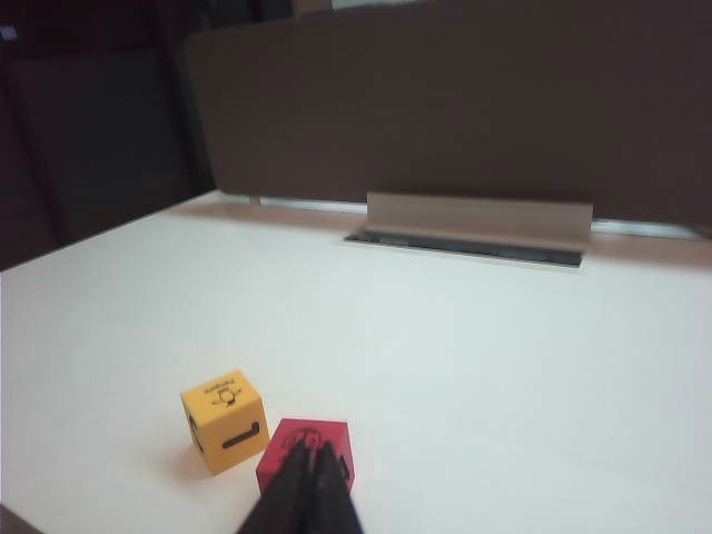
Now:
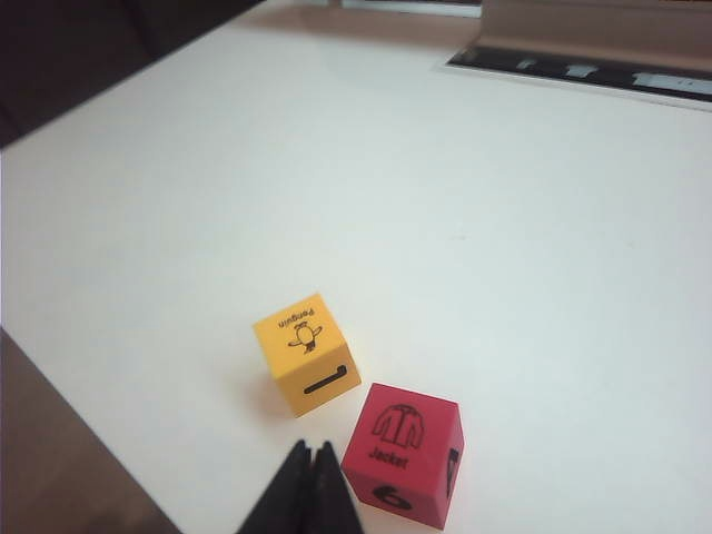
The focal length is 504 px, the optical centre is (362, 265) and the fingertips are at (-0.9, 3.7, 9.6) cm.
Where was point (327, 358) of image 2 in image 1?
[245, 410]
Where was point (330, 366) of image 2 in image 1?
[247, 420]
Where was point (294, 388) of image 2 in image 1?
[214, 442]
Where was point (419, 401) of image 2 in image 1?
[318, 424]
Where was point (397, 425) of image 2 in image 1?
[301, 440]
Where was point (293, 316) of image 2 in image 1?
[216, 385]
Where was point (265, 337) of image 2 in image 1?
[191, 400]
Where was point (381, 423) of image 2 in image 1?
[288, 440]
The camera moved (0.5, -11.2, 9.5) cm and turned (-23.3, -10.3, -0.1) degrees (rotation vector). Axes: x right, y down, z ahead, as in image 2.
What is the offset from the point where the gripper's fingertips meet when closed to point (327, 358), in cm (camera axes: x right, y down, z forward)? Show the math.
Same point in image 1: (245, 410)
Lens distortion: small
Without the rotation = (245, 410) rotated by (23.3, 10.3, 0.1) degrees = (341, 199)
Disparity in y = 199 - 358 = -159 px
Pixels from centre = 199 - 265 = -66 px
Depth = (focal length × move down - pixels from centre × move ahead) / disparity = (504 × (-11.2) - (-66) × 9.5) / (-159) = (-5644.8 - (-627)) / (-159) = -5017.8 / (-159) = 31.6 cm
Right of the camera = (x - centre x) × depth / focal length = (327 - 362) × 31.6 / 504 = -2.2 cm
Down from the camera = (y - centre y) × depth / focal length = (358 - 265) × 31.6 / 504 = 5.8 cm
From the fingertips = (right, down, depth) - fingertips = (-2.2, 5.8, 31.6) - (-0.9, 3.7, 9.6) = (-1.3, 2.1, 22.0) cm
Between the fingers? no
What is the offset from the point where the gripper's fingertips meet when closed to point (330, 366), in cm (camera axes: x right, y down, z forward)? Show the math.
Same point in image 1: (247, 420)
Lens distortion: small
Without the rotation = (247, 420) rotated by (23.3, 10.3, 0.1) degrees = (343, 208)
Disparity in y = 208 - 366 = -158 px
Pixels from centre = 208 - 265 = -57 px
Depth = (focal length × move down - pixels from centre × move ahead) / disparity = (504 × (-11.2) - (-57) × 9.5) / (-158) = (-5644.8 - (-541.5)) / (-158) = -5103.3 / (-158) = 32.3 cm
Right of the camera = (x - centre x) × depth / focal length = (330 - 362) × 32.3 / 504 = -2.1 cm
Down from the camera = (y - centre y) × depth / focal length = (366 - 265) × 32.3 / 504 = 6.5 cm
From the fingertips = (right, down, depth) - fingertips = (-2.1, 6.5, 32.3) - (-0.9, 3.7, 9.6) = (-1.2, 2.8, 22.7) cm
Between the fingers? no
